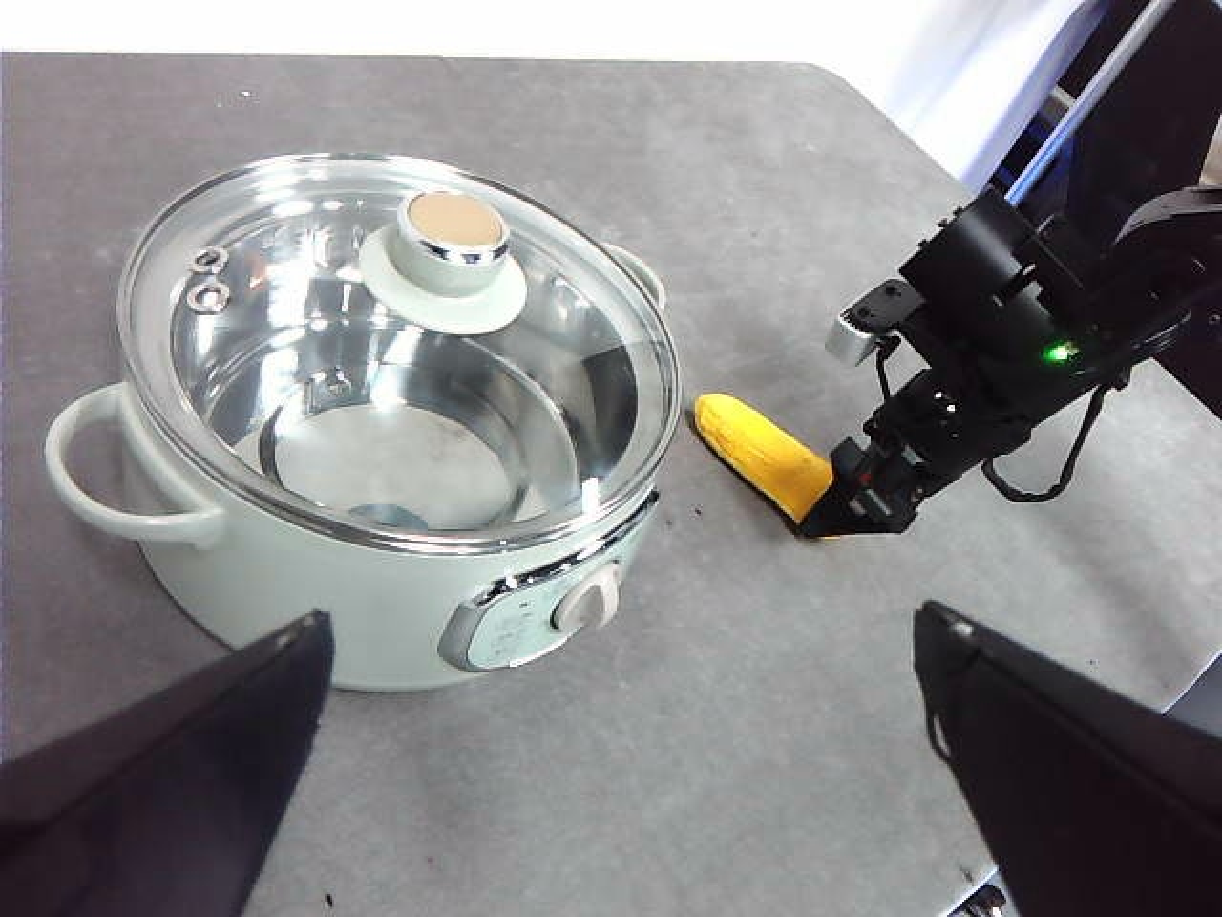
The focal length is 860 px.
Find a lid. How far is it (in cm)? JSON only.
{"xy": [384, 344], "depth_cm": 47.3}
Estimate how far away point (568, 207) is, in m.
0.741
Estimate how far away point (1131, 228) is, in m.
0.376
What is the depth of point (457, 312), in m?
0.350
